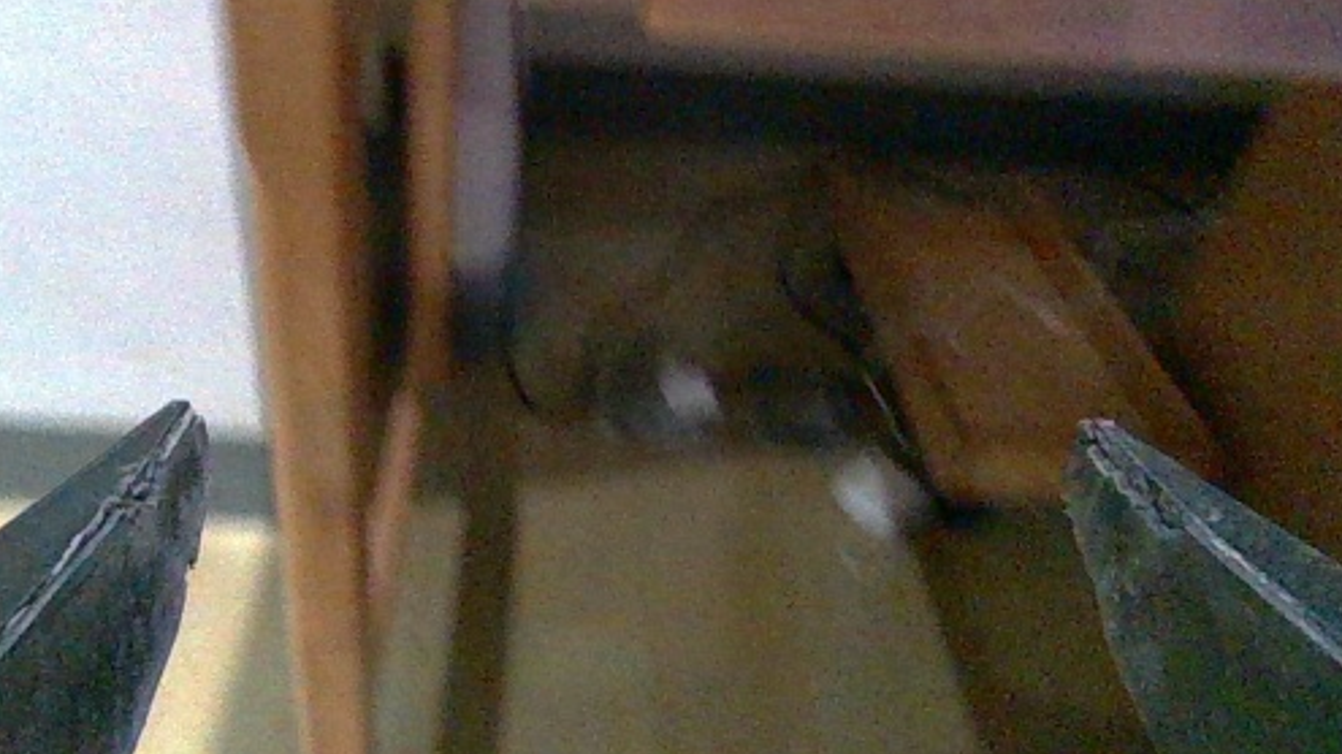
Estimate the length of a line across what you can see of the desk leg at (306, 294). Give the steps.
Actual size ~ 4.4 cm
Endpoints: (258, 299), (366, 289)
Size in the image = sqrt((366 - 258)**2 + (299 - 289)**2) = 108 px
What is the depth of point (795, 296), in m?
1.248
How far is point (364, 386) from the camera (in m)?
0.480
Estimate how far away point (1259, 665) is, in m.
0.078
